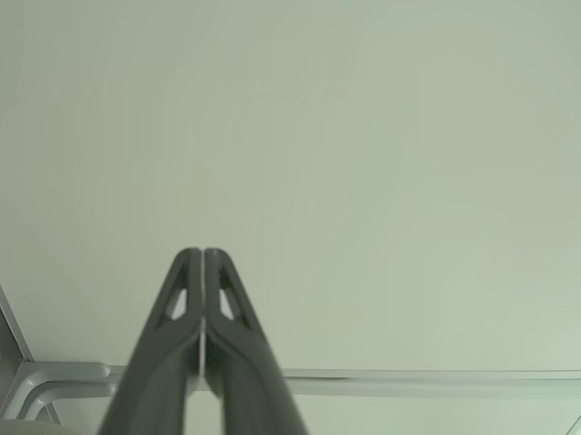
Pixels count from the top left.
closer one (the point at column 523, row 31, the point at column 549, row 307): point at column 523, row 31
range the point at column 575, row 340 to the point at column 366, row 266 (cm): 41.1
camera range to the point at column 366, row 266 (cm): 73.2
